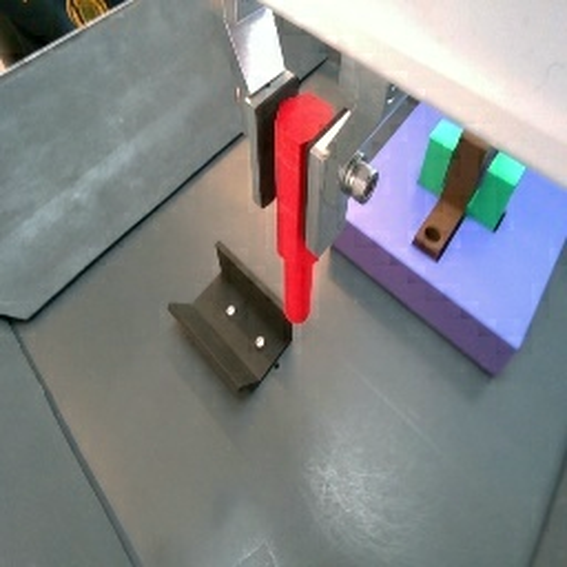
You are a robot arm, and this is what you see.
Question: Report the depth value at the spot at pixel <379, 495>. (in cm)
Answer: 33.5 cm

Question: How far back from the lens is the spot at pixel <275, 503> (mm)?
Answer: 337 mm

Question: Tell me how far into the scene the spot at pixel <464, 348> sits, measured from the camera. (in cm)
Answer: 39.1 cm

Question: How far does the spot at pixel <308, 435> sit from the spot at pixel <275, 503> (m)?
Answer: 0.061 m

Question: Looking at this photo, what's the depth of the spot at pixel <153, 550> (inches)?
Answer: 12.7 in

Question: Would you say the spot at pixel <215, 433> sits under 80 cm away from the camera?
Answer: yes

